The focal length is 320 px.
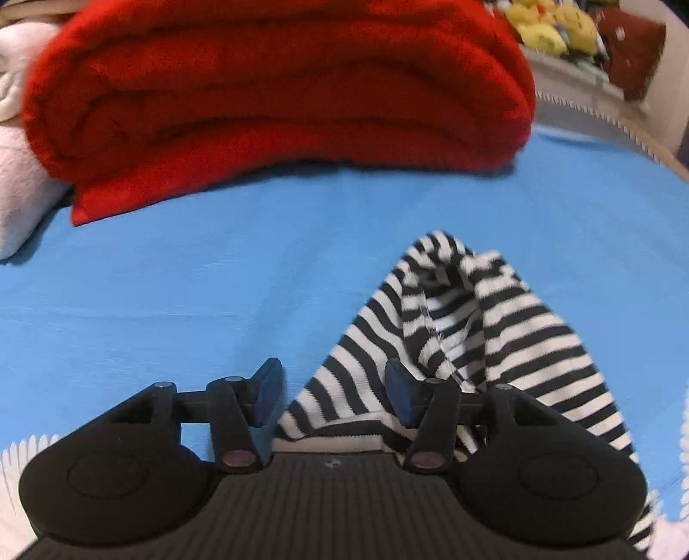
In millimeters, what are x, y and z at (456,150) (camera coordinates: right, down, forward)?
(129, -145, 301)

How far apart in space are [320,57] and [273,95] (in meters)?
0.053

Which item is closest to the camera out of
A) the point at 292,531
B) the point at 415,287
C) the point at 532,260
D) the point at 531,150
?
the point at 292,531

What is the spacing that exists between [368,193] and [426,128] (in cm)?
9.2

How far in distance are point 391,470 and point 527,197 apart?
341 mm

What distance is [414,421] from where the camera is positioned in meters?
0.090

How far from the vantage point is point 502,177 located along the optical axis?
0.318 m

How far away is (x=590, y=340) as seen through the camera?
0.187 meters

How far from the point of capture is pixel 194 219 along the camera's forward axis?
0.894 ft

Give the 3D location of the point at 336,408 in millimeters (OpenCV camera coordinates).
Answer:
(1, 58, 144)

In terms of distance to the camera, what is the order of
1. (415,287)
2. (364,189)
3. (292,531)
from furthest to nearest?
1. (364,189)
2. (415,287)
3. (292,531)

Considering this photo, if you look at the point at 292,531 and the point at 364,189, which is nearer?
the point at 292,531

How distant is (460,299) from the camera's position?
0.173 meters

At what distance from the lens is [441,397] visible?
0.086 meters

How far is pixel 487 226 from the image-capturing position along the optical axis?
264 millimetres

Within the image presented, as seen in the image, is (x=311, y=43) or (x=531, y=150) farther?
(x=531, y=150)

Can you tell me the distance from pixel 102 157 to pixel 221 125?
0.136 metres

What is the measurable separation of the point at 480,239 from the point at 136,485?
0.277 meters

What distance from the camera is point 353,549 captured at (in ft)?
0.122

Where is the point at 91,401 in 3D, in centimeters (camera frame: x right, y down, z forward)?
(-16.7, 7.9, 16.2)

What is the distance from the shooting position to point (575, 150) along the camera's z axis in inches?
15.43

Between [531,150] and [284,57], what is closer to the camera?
[284,57]

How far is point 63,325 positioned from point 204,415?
0.733 feet
